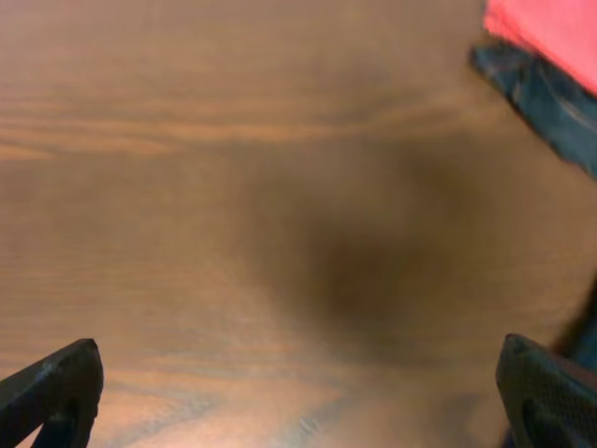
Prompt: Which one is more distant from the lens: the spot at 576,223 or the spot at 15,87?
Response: spot at 15,87

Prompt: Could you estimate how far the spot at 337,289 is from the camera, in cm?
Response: 26.0

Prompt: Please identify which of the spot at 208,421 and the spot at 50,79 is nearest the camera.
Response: spot at 208,421

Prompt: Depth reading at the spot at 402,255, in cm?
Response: 26.7

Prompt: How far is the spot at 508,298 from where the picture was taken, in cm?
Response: 25.3

